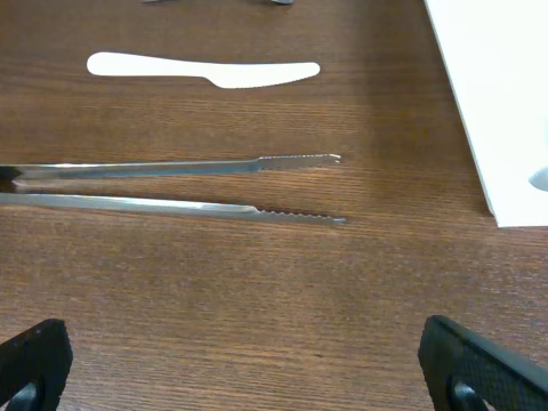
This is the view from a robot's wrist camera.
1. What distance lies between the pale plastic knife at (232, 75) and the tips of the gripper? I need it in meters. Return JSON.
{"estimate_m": 0.214}
